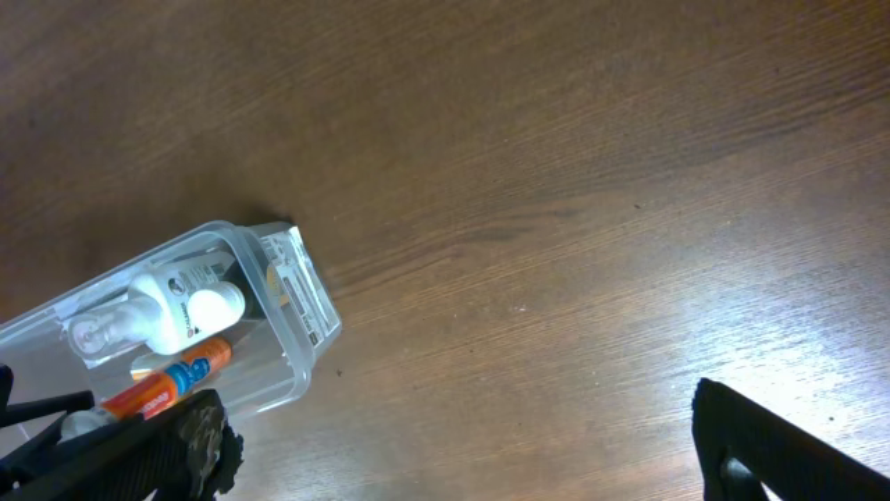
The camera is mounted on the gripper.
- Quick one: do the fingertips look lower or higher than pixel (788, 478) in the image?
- higher
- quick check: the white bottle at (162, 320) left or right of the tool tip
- left
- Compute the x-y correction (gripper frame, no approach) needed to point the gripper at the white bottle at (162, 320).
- 7.6 in left; 4.0 in down
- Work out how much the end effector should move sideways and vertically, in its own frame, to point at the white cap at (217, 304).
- 5.6 in left; 3.1 in down
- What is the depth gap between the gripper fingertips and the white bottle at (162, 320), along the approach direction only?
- ~7.3 in
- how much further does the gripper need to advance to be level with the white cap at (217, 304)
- ~6.8 in
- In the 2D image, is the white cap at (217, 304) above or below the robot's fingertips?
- above
